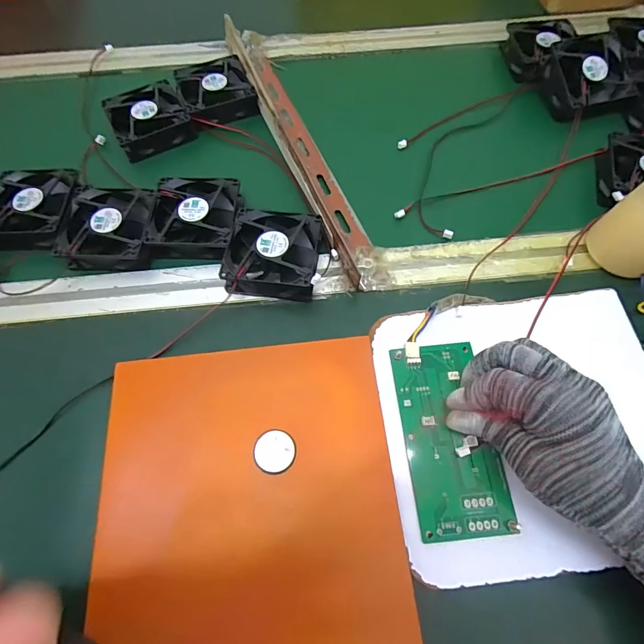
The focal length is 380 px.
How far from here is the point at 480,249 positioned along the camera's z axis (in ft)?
1.18

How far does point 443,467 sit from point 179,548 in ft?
0.61

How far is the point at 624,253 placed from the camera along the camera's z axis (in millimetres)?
322

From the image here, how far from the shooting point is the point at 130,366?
0.29 meters

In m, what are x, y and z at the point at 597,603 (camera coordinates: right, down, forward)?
(0.201, 0.205, 0.276)

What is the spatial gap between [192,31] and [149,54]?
474 millimetres

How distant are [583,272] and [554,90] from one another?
23.1 centimetres

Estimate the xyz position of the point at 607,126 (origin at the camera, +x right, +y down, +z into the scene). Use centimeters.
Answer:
(33.2, -22.7, 44.0)

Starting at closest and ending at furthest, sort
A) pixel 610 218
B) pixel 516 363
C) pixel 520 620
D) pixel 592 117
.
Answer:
pixel 516 363, pixel 520 620, pixel 610 218, pixel 592 117

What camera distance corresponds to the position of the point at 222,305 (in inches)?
12.78

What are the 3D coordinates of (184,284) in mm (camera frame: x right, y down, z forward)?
(-128, -35, 351)

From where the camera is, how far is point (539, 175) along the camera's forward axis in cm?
41.1

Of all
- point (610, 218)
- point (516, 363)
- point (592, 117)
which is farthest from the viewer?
point (592, 117)

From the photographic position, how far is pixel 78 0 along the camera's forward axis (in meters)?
0.63

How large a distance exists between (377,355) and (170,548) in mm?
196

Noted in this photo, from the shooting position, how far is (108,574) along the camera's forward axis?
0.784 ft

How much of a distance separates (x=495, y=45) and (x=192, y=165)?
1.334 ft

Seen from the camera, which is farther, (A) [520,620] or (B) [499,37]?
(B) [499,37]

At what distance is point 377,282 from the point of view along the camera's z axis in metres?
0.35

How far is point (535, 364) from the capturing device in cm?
23.2

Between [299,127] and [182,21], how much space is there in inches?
25.75

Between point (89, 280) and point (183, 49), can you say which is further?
point (183, 49)
